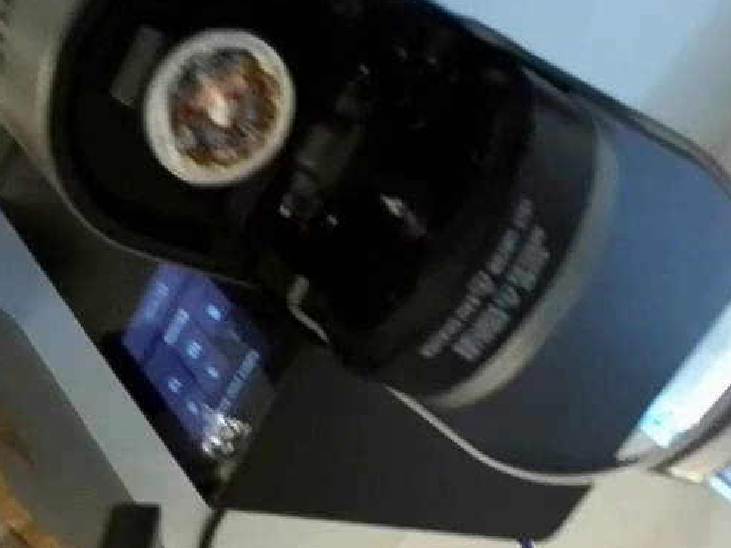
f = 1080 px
<question>Tell me how wide the pod at 218,106 is. Reply in plain English.</question>
<answer>About 0.051 m, judging by the image.</answer>
